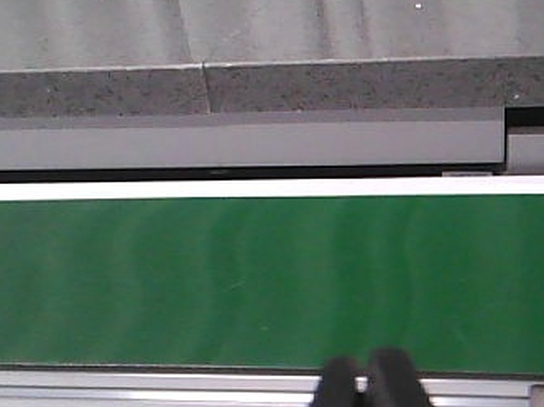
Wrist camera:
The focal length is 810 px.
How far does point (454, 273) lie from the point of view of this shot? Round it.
0.36 metres.
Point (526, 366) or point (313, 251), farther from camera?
Point (313, 251).
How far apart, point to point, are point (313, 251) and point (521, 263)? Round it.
0.10 metres.
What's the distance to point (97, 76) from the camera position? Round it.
0.63 metres.
